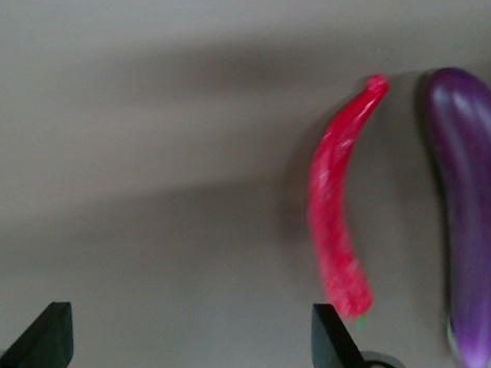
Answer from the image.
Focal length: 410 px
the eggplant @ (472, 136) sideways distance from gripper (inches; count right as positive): 6
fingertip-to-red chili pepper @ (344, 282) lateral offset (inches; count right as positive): 4
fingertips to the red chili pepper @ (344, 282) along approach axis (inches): 4
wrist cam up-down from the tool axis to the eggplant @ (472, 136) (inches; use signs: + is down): -3
